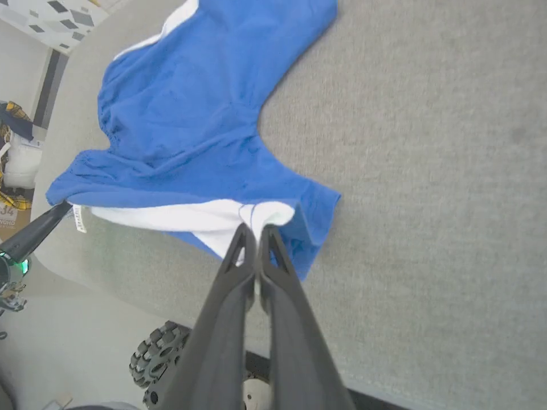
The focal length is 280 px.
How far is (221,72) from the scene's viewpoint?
26.1 centimetres

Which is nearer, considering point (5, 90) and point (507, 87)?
point (507, 87)

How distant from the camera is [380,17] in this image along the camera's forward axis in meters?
0.201

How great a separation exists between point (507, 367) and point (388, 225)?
0.090 m

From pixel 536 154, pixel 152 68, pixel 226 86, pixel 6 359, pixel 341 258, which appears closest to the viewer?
pixel 536 154

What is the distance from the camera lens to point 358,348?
183mm

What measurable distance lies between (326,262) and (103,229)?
30.8cm

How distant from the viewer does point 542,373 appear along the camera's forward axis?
0.460 ft

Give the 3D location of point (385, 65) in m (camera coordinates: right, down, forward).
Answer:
(0.075, -0.093, 0.194)

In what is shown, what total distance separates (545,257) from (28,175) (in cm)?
185.2

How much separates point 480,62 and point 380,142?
2.64 inches

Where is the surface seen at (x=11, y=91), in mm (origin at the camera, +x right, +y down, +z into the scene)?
(-1583, -690, 1513)

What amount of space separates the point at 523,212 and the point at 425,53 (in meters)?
0.108

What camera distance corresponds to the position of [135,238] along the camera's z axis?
0.318 meters

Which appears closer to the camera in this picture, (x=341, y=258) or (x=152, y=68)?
(x=341, y=258)

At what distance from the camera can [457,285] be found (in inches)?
6.38

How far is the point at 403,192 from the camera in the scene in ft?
0.591

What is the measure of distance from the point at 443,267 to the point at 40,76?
2334 mm

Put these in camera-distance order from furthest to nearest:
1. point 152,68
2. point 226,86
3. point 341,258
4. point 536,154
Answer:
point 152,68 > point 226,86 > point 341,258 > point 536,154

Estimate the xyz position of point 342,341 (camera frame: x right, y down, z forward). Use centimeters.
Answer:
(4.5, 8.9, 18.9)

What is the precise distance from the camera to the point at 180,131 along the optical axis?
0.276 meters

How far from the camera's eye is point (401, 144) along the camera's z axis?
0.601ft

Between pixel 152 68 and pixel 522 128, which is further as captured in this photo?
pixel 152 68
